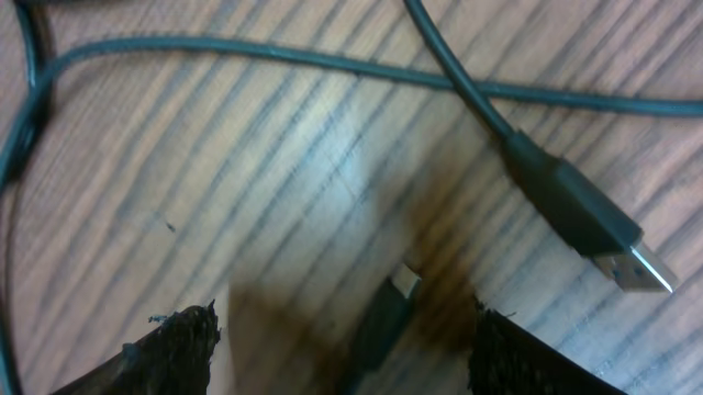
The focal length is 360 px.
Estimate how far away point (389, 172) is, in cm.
10.2
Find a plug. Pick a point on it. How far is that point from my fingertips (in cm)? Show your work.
Where the fingertips would meet: at (347, 326), depth ≈ 9.5 cm
Plug: at (589, 221), depth ≈ 8.3 cm
Forward = object depth - fingertip depth = 8.3 - 9.5 = -1.2 cm
Right of the fingertips ≈ 5.7 cm
Down from the fingertips ≈ -2.9 cm
Straight-line distance = √(forward² + right² + down²) = √((-1.2)² + 5.7² + (-2.9)²) = 6.5 cm
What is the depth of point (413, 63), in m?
0.10
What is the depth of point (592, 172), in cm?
9.4
